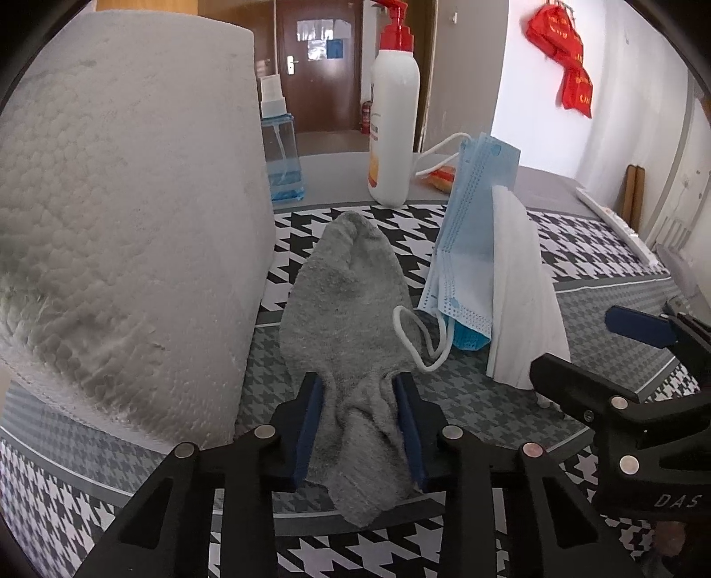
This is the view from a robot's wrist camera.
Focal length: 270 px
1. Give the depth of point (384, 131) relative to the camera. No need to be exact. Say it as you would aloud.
One hundred eighty-eight millimetres
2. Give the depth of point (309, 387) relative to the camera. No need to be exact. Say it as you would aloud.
One hundred three millimetres
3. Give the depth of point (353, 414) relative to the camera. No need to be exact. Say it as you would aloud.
One hundred nine millimetres
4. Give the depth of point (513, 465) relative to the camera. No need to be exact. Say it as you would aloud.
Sixty-two millimetres
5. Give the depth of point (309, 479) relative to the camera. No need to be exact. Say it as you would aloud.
Ninety-eight millimetres
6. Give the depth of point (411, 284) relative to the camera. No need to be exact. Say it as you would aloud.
One hundred seventy-six millimetres
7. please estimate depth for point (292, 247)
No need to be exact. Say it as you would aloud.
One hundred ninety-nine millimetres
